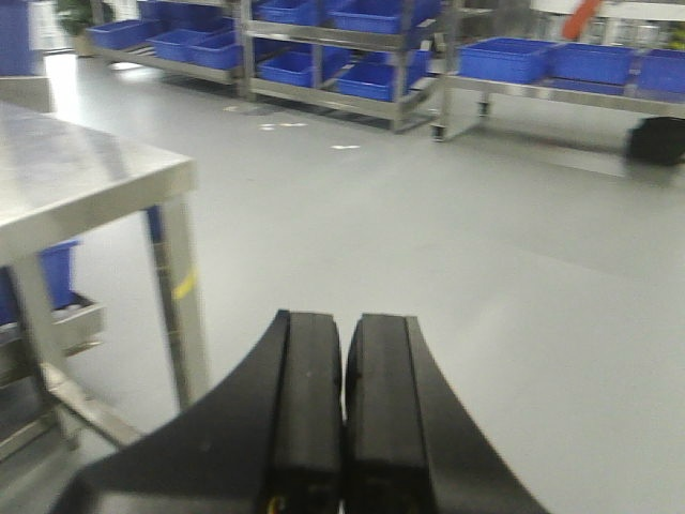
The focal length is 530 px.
The camera sees the spot at pixel x=277, y=452 at a depth of 0.08 m.
A straight line from the spot at pixel x=491, y=55 to the spot at pixel x=81, y=446 would be 2.74 m long.
Measured in 3D, the distance from the spot at pixel x=648, y=424 to the spot at pixel x=556, y=366 is 0.24 m.
Of the spot at pixel x=556, y=366 and the spot at pixel x=491, y=55, the camera is farther from the spot at pixel x=491, y=55.
